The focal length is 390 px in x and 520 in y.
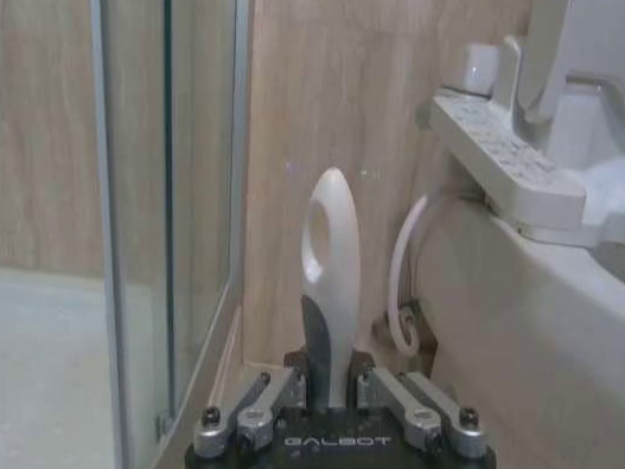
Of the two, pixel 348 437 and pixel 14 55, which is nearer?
pixel 348 437

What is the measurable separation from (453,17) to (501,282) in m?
0.471

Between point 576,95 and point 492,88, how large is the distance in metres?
0.165

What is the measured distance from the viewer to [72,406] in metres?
0.638

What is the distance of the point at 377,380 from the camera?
0.155 meters

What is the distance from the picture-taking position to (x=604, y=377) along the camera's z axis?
0.351m

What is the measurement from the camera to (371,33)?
774 mm

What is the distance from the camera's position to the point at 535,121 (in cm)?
48.7

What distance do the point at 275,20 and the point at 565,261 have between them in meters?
0.600

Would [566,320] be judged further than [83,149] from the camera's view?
No

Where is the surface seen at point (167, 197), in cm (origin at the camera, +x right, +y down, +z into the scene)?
(-16.7, -3.2, 44.5)

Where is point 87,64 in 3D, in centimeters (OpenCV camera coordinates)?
(-45.6, -25.8, 78.3)

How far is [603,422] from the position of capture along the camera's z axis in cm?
35.8

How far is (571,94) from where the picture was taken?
0.468m

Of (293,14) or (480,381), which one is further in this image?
(293,14)

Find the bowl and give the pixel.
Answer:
(547, 322)

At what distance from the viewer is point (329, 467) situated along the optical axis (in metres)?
0.112

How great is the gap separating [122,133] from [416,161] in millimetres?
612
